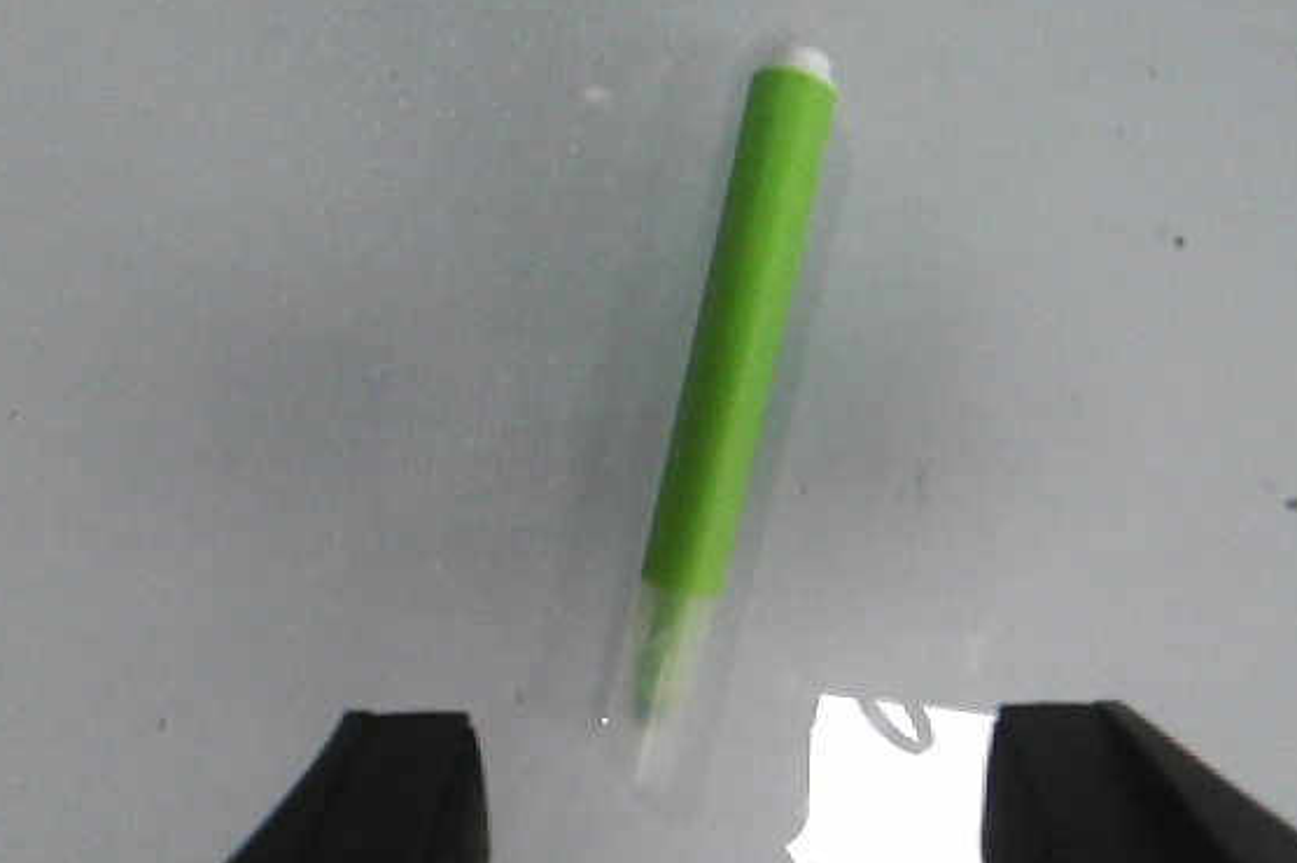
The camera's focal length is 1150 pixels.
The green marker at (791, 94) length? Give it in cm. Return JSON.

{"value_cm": 13.3}

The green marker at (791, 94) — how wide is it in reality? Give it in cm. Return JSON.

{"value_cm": 1.6}

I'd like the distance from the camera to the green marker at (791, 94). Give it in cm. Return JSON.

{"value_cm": 21.0}

